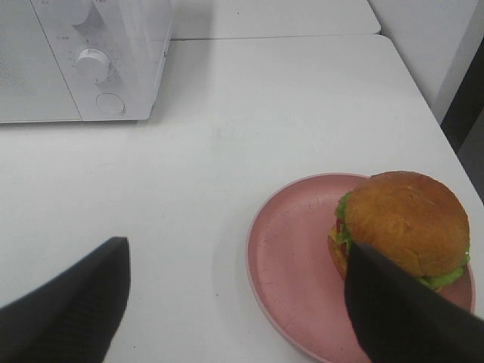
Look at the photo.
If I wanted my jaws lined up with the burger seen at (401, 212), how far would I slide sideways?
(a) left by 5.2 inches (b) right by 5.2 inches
b
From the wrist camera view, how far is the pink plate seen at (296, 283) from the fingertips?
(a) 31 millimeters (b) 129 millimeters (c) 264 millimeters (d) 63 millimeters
c
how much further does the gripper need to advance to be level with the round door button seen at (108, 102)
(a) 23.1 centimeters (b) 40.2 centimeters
b
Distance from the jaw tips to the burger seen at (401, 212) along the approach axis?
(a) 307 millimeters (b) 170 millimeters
b
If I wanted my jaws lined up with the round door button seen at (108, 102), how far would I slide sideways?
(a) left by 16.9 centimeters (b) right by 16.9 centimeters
a
